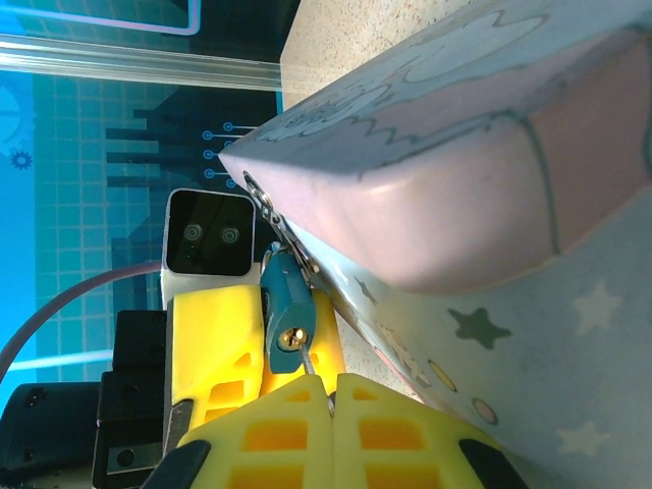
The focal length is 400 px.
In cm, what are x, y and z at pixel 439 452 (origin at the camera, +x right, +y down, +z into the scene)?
(1.7, 3.1, 6.0)

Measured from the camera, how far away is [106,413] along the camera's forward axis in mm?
151

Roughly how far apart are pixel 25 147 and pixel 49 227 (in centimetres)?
13.9

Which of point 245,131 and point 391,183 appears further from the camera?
point 245,131

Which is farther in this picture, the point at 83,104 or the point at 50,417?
the point at 83,104

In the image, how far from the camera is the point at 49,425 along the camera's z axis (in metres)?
0.195

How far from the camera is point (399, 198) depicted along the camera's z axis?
0.044 metres

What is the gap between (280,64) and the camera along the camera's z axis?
28.30 inches

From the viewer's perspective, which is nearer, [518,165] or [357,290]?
[518,165]

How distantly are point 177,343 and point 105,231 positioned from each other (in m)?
0.652

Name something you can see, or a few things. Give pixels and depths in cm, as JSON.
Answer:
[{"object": "key", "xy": [307, 359], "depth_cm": 11.0}, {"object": "tin", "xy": [457, 173], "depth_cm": 4.0}, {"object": "padlock", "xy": [288, 301], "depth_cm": 10.1}]

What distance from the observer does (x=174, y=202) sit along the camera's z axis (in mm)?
189

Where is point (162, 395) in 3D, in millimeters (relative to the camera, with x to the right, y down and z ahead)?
(-67, 60, 160)

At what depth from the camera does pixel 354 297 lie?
0.092 meters

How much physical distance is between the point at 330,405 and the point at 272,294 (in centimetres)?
4.1

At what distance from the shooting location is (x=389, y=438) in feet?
0.234

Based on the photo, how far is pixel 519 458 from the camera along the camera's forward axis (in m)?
0.062

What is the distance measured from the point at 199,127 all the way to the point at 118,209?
0.678 feet
